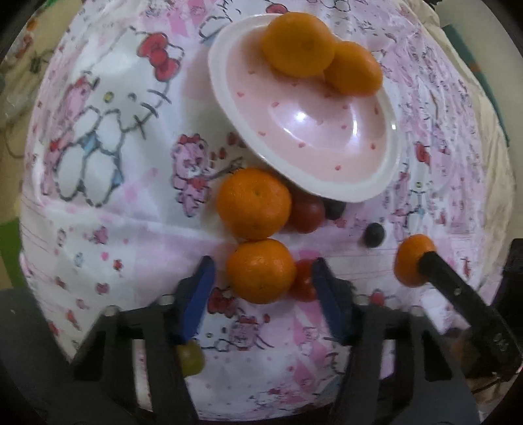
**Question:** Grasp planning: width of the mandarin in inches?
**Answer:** roughly 1.7in

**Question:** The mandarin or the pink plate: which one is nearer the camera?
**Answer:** The closer one is the mandarin.

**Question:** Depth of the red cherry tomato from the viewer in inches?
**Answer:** Roughly 4.9in from the viewpoint.

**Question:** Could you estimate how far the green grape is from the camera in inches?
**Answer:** Depth: 3.7in.

